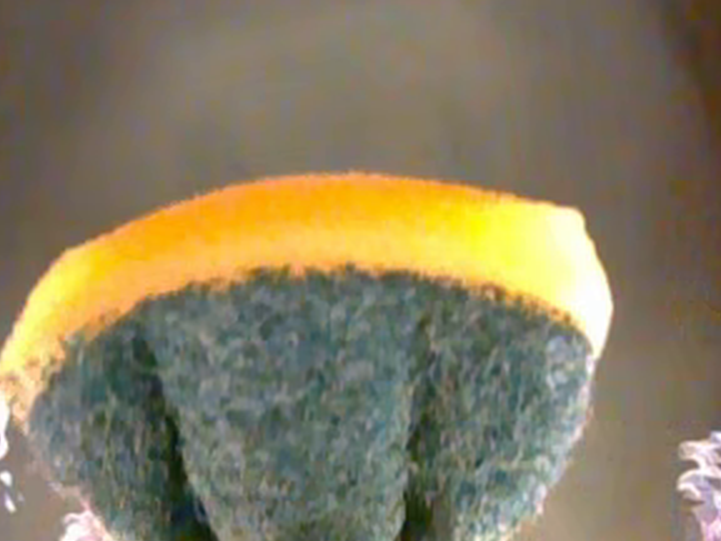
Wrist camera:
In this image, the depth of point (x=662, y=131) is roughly 0.153 meters.
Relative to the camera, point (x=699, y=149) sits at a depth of 0.154 meters.
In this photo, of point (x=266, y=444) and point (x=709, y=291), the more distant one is point (x=709, y=291).
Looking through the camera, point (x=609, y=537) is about 0.179 meters away.
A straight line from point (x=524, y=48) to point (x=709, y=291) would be 0.061 meters long.
